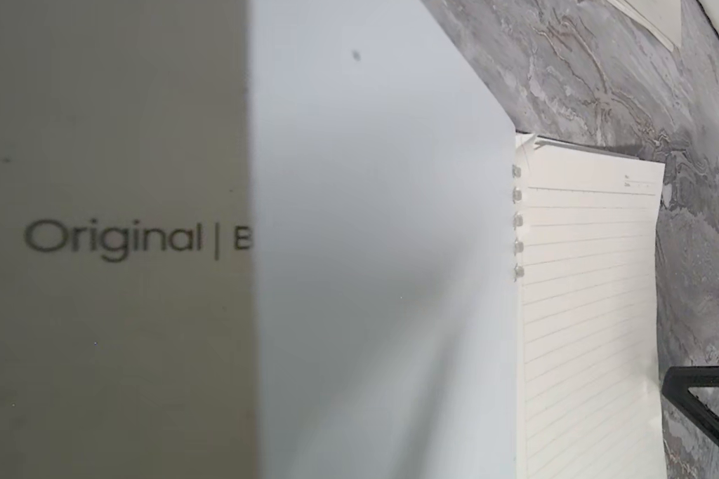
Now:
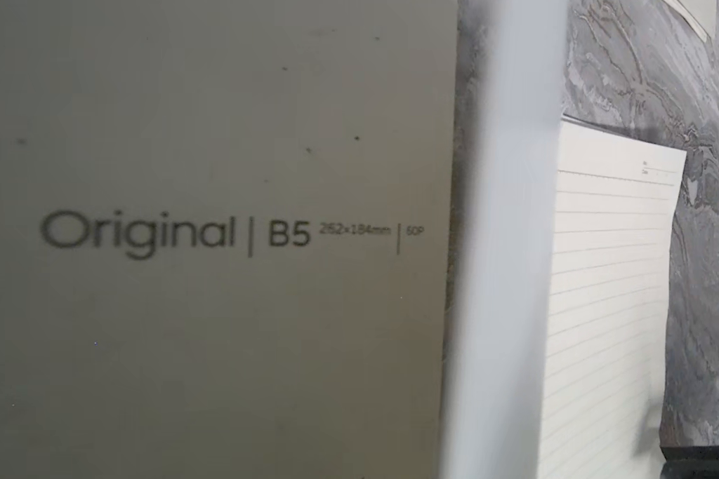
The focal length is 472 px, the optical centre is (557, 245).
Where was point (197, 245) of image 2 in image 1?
[167, 249]
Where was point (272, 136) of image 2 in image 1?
[236, 150]
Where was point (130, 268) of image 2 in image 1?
[104, 270]
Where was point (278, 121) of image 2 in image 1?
[241, 137]
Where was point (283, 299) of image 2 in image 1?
[250, 297]
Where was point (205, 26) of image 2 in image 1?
[170, 54]
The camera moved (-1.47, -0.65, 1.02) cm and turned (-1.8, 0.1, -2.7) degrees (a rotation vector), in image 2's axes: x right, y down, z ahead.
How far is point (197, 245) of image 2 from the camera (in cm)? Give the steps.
In image 1: (167, 249)
Lens distortion: small
With the camera's turn undone = (167, 249) rotated by (1.8, -0.1, 2.7) degrees = (166, 216)
Disparity in x = 166 − 197 = -31 px
Pixels from centre = 166 − 557 = -391 px
Depth = (focal length × move right − pixels from centre × move ahead) / disparity = (472 × (-1.47) − (-391) × 1.02) / (-31) = (-693.84 − (-398.82)) / (-31) = -295.02 / (-31) = 9.5 cm
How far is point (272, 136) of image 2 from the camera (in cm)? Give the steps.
In image 1: (236, 150)
Lens distortion: small
With the camera's turn undone = (236, 150) rotated by (1.8, -0.1, 2.7) degrees = (238, 119)
Disparity in x = 238 − 272 = -34 px
Pixels from centre = 238 − 557 = -319 px
Depth = (focal length × move right − pixels from centre × move ahead) / disparity = (472 × (-1.47) − (-319) × 1.02) / (-34) = (-693.84 − (-325.38)) / (-34) = -368.46 / (-34) = 10.8 cm
